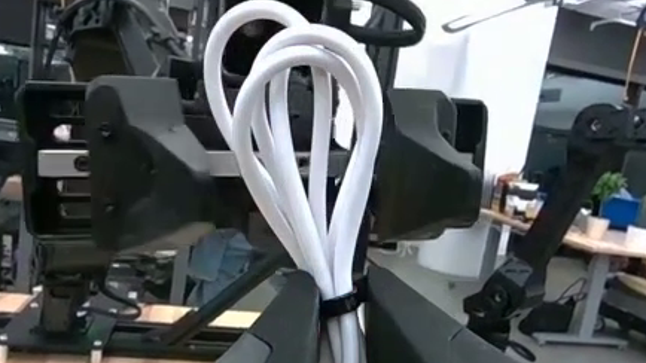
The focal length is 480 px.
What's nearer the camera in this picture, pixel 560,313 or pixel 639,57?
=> Pixel 560,313.
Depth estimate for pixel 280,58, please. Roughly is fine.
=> 0.1m.
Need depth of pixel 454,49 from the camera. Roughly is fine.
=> 4.6m.
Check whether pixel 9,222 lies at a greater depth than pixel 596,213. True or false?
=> False.
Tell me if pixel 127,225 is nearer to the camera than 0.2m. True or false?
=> True.
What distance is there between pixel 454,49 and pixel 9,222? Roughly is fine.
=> 3.9m.
